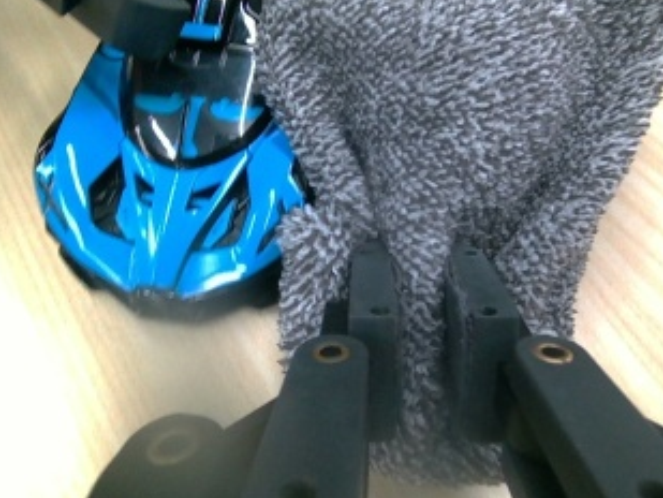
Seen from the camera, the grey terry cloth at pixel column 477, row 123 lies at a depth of 0.085 m.
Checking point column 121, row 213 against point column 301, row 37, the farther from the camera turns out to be point column 121, row 213.
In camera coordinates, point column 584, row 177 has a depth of 0.087 m.
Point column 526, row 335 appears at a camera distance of 0.070 m.
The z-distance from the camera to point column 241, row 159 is 0.116 m.
